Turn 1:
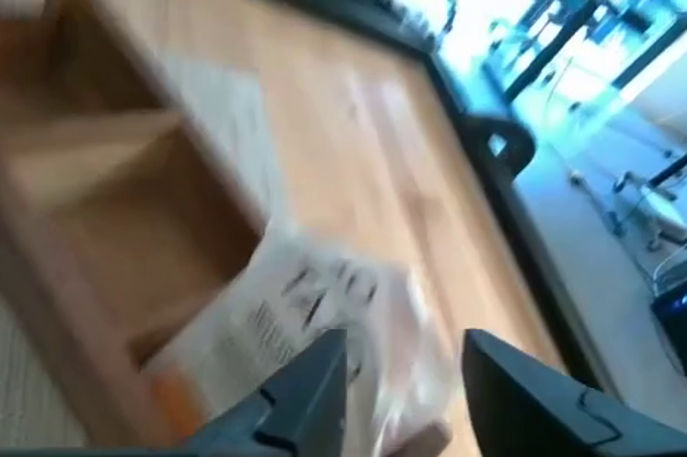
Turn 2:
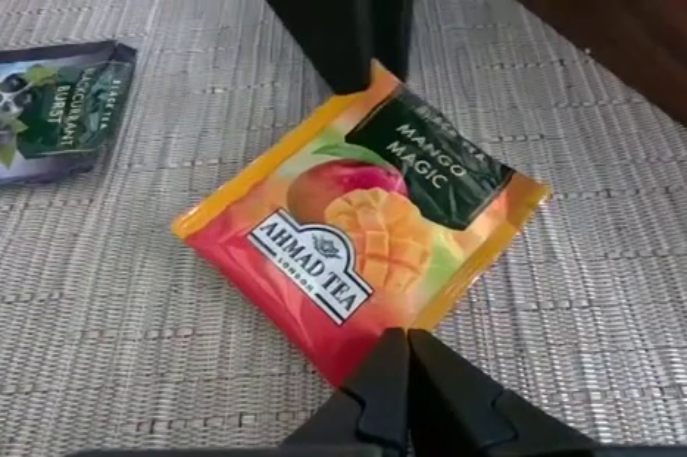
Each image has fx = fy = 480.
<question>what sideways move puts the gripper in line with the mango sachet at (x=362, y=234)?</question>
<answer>1.2 cm to the left</answer>
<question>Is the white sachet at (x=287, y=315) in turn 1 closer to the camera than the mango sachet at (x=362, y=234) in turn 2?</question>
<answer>no</answer>
